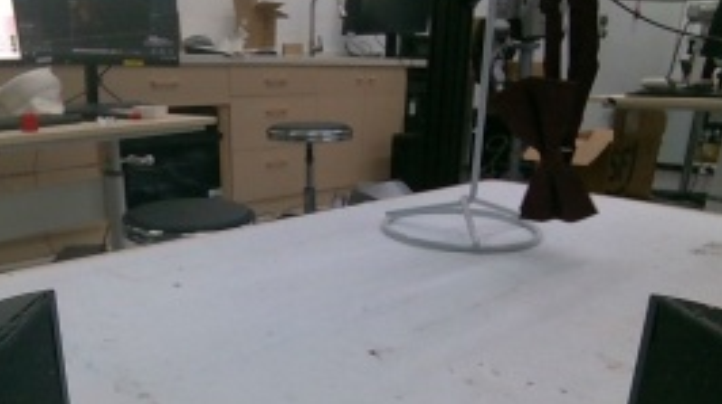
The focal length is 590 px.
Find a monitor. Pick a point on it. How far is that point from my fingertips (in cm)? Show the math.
Where the fingertips would meet: at (338, 323), depth ≈ 11.4 cm
Monitor: at (99, 12), depth ≈ 185.9 cm
Forward = object depth − fingertip depth = 185.9 − 11.4 = 174.5 cm
Right of the fingertips ≈ -60.9 cm
Down from the fingertips ≈ -87.3 cm
Total distance = √(forward² + right² + down²) = √(174.5² + (-60.9)² + (-87.3)²) = 204.4 cm
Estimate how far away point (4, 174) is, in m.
2.290
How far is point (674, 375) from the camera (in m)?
0.080
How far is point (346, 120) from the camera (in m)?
3.285
